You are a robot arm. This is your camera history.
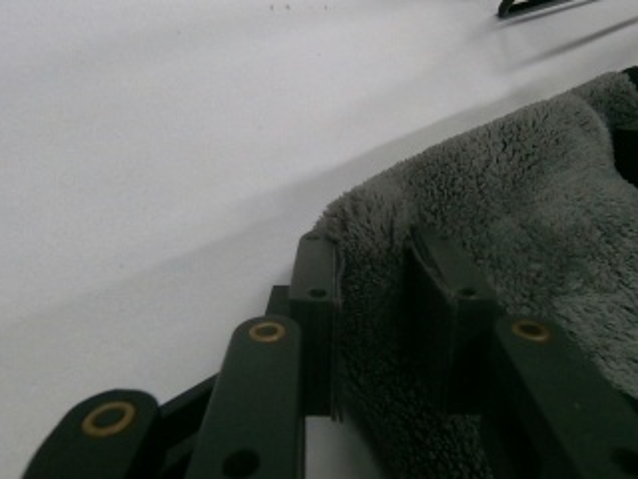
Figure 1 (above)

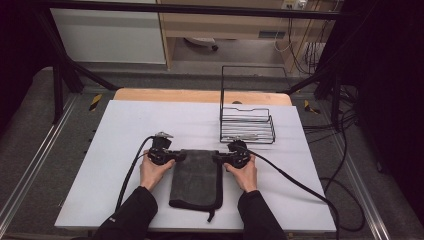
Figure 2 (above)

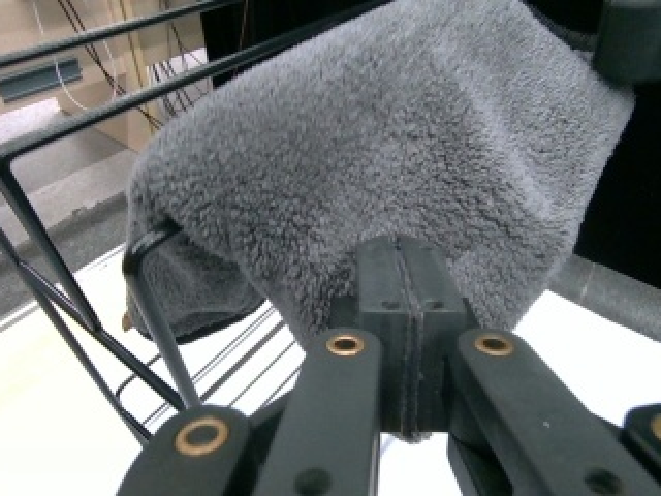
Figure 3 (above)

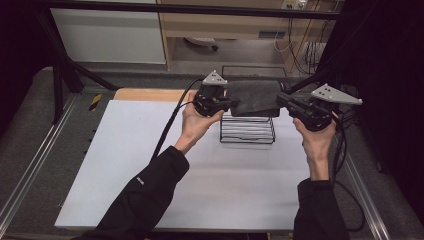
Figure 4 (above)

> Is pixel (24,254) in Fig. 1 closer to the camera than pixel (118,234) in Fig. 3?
Yes.
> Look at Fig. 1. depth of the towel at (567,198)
0.109 meters.
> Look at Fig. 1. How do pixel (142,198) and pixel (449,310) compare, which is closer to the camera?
Pixel (449,310).
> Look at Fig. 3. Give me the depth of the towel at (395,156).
0.118 meters.
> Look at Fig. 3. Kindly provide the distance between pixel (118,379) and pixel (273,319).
0.130 meters.
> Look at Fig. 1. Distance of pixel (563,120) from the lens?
0.112 meters.
